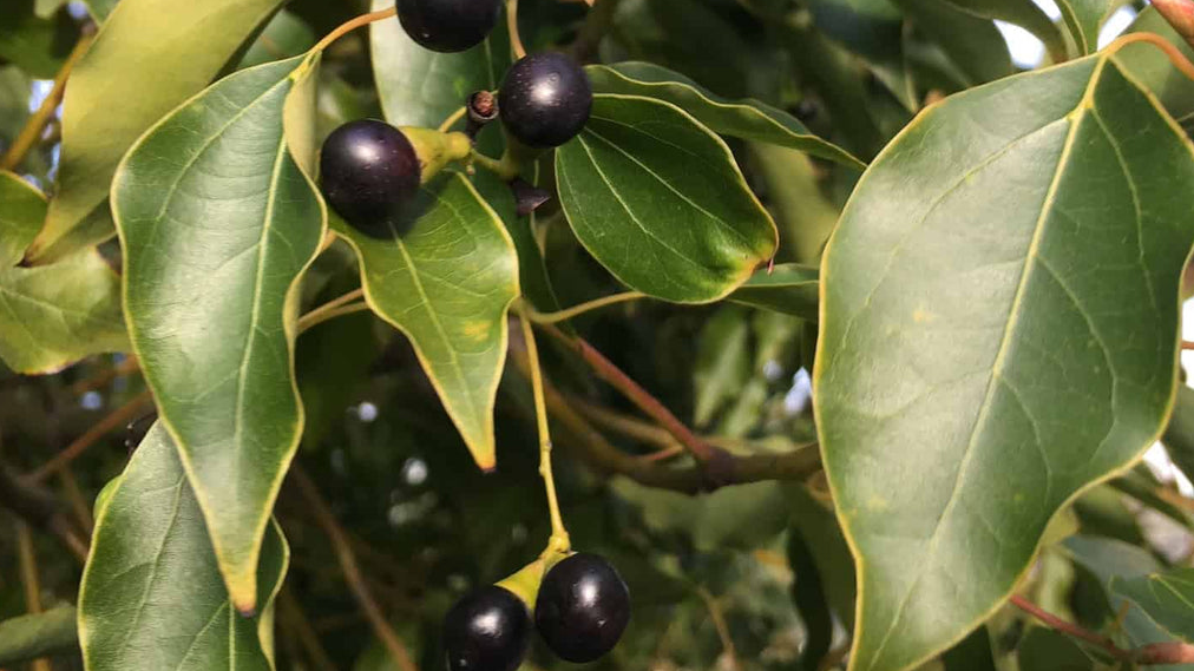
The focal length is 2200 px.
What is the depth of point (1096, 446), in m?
0.154
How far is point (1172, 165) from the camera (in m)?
0.165
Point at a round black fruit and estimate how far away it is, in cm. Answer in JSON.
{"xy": [582, 607], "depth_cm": 19.2}
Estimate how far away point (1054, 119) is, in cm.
17.6
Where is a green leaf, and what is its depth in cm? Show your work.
Location: (220, 297)
Edges: (215, 83), (241, 610)
Apparent span = sqrt((241 - 215)**2 + (610 - 83)**2) = 528 px
Physical span ~ 4.1 cm
Depth = focal length * physical span / apparent span = 2200 * 4.1 / 528 = 17.1 cm
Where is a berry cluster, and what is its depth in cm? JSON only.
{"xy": [437, 25], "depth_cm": 17.8}
